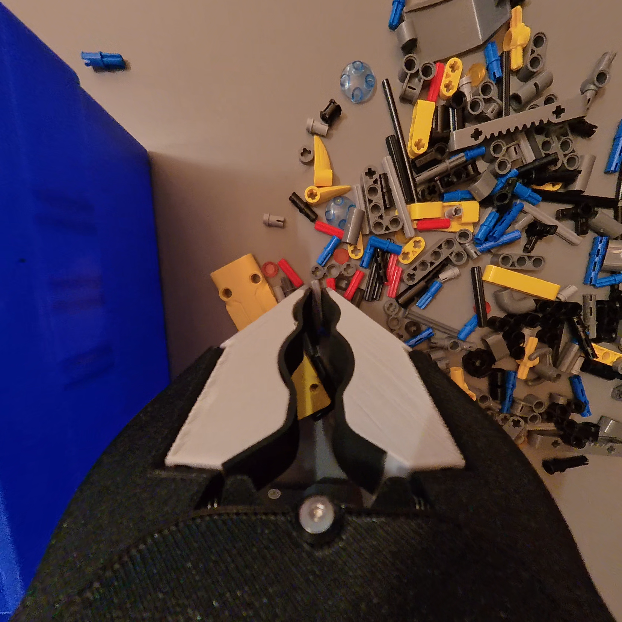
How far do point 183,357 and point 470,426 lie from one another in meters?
0.143

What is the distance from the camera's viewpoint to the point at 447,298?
15.8cm

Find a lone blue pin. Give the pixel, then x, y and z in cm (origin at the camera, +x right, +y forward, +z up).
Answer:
[101, 59], at (-9.1, 14.1, 10.9)

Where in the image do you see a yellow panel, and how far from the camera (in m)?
(240, 292), 0.152 m

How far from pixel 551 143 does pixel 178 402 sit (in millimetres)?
188

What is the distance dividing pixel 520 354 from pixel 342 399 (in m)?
0.127

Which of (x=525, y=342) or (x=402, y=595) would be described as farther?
(x=525, y=342)

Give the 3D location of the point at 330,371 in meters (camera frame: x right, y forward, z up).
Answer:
(0.011, 0.162, -0.034)

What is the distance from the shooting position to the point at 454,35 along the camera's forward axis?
5.48 inches

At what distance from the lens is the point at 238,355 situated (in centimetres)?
9.4

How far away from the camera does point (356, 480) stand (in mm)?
74

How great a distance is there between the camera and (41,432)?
0.075m

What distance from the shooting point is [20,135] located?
76 mm

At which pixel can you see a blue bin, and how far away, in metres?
(51, 255), 0.083 metres

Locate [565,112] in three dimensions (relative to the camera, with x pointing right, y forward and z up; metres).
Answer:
(0.109, 0.129, 0.084)

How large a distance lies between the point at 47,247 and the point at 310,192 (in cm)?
10.3

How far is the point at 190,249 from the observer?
158 millimetres

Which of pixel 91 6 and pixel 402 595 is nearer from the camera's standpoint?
pixel 402 595

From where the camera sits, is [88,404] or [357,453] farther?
[88,404]

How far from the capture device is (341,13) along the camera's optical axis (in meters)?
0.142

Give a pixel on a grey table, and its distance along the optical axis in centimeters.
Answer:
(211, 126), 15.0 centimeters
